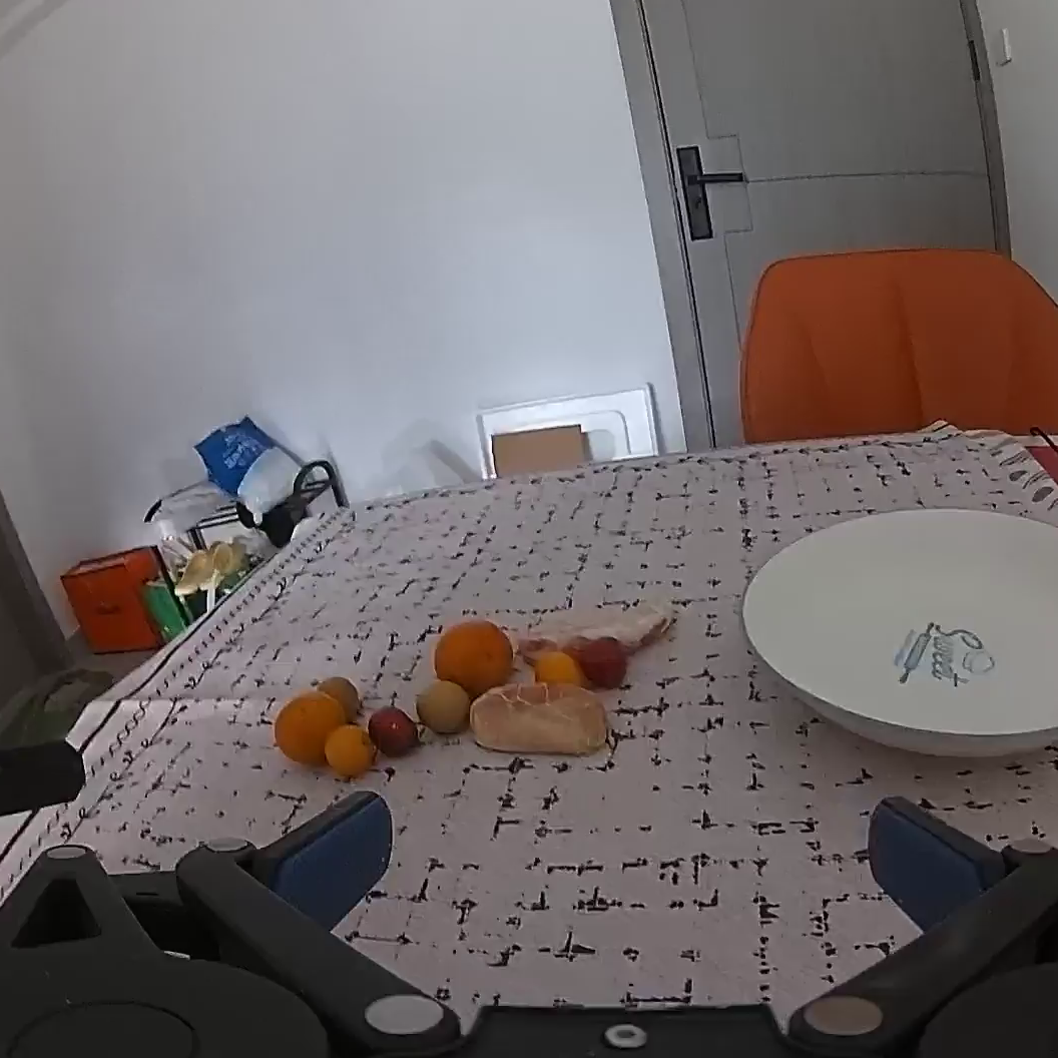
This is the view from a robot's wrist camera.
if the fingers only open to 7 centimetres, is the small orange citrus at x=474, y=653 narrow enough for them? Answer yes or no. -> yes
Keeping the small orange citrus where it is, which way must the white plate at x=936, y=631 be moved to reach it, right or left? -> left
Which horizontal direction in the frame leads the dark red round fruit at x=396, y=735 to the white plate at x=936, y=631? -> right
